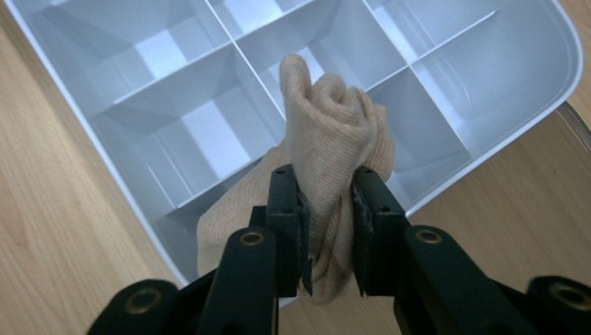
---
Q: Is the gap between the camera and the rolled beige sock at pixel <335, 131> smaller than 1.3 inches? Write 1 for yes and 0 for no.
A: 0
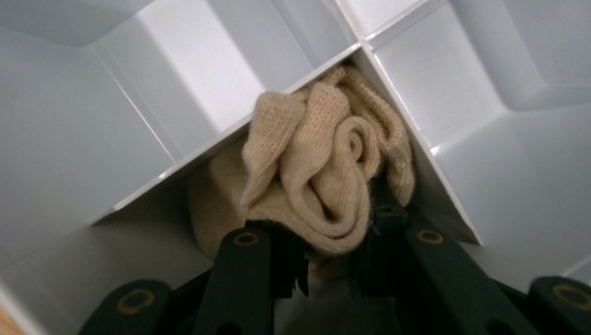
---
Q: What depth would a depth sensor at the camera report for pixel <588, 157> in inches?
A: 5.0 inches
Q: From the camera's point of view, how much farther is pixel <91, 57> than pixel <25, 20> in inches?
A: 0.9 inches
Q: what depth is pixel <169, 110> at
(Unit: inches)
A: 4.8 inches
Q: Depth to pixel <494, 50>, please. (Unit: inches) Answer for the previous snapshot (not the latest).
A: 8.1 inches
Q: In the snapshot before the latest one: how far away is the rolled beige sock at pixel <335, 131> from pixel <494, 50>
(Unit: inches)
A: 7.5 inches
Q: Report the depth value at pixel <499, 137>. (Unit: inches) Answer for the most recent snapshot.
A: 5.1 inches
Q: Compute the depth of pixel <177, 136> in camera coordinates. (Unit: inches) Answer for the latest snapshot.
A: 4.8 inches
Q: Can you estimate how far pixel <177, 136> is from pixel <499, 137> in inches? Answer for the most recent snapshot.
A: 5.3 inches
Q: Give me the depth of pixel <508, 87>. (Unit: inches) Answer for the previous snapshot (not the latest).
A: 8.1 inches
